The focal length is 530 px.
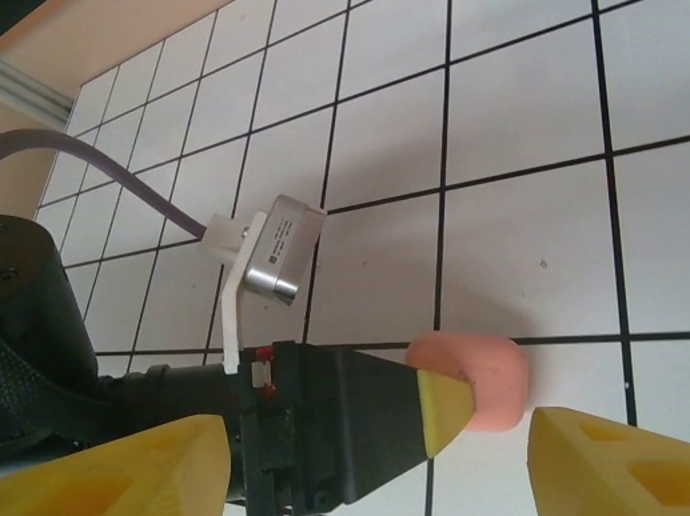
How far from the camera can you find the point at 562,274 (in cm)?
27.2

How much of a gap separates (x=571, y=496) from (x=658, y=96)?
0.269 metres

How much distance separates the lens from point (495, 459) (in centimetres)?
26.2

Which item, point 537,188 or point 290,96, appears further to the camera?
point 290,96

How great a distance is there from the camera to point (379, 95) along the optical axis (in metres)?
0.400

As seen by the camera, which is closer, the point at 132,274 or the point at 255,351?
the point at 255,351

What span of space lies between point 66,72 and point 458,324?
72.4 centimetres

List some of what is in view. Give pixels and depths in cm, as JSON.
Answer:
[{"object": "case", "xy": [485, 374], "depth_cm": 24.6}]

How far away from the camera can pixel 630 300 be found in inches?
9.77

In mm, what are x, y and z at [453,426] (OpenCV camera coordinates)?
(45, 70, 219)

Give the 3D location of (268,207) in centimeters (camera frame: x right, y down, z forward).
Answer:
(-6.2, -4.2, 43.2)

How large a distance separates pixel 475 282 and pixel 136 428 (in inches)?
7.48

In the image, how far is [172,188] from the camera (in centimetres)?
53.2

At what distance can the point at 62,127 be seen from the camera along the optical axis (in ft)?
2.730

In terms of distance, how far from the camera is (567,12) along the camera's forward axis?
0.324 meters

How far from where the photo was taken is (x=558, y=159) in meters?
0.295

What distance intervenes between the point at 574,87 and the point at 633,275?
12.2 cm

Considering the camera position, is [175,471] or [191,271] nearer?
[175,471]
